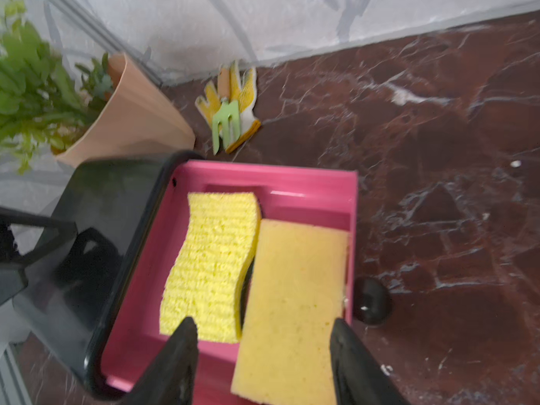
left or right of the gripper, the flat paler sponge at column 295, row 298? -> Right
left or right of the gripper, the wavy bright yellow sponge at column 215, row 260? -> Left
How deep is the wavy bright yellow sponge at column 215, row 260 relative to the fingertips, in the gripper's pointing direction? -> 10.1 centimeters
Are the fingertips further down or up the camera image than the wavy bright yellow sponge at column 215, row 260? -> Down
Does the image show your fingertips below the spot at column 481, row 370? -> No
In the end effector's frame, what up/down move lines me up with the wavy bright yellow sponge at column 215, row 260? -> Down by 6.2 centimeters
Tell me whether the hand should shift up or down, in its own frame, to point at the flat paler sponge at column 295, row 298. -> Down
